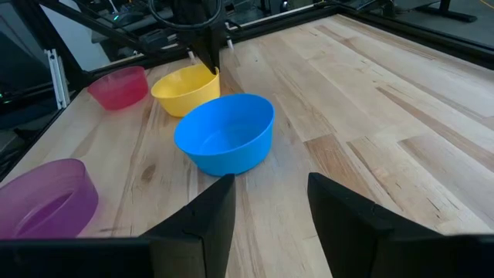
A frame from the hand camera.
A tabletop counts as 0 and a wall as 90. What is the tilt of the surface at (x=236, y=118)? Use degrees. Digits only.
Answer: 70
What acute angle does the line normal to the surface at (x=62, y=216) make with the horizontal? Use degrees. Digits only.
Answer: 7
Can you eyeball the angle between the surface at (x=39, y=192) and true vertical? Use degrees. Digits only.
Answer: 14
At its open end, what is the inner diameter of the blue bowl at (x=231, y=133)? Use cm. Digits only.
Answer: 11.4
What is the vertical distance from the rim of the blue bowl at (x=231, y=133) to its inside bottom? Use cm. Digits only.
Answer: 4.4
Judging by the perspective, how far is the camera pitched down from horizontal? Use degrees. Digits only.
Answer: 36
